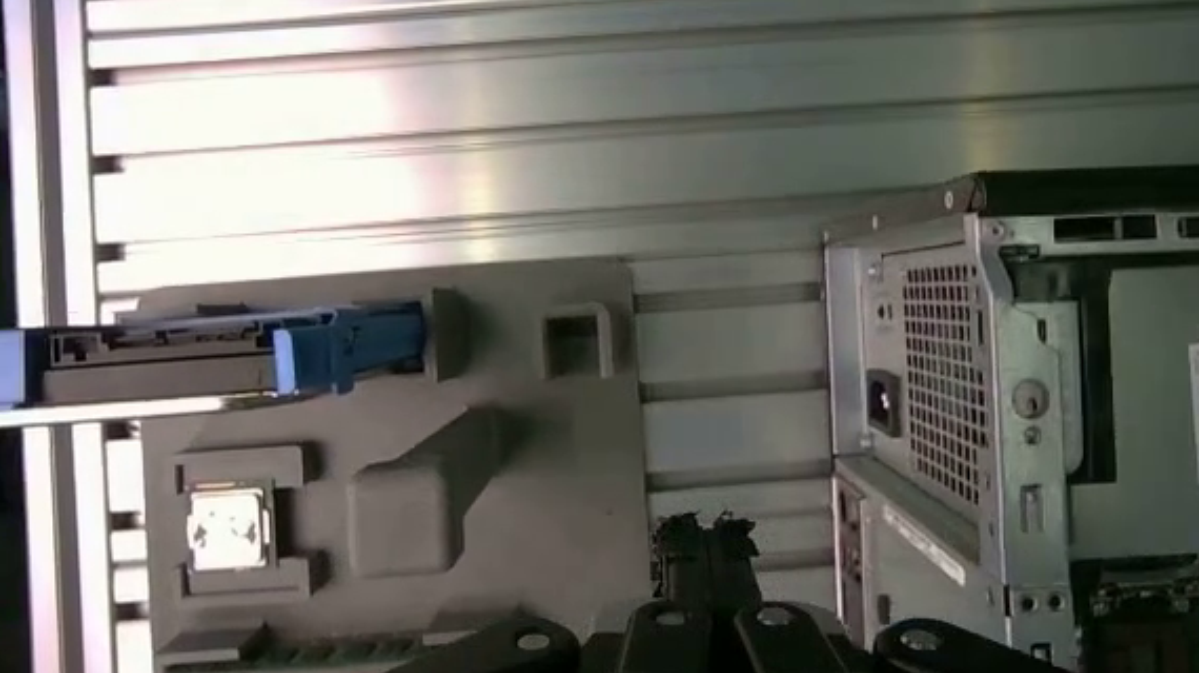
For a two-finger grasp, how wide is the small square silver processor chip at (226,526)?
3.4 cm

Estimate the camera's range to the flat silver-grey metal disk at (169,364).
21.5 cm

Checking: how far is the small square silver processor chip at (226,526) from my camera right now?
34.5 cm

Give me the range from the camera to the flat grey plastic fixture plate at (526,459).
36.3 cm

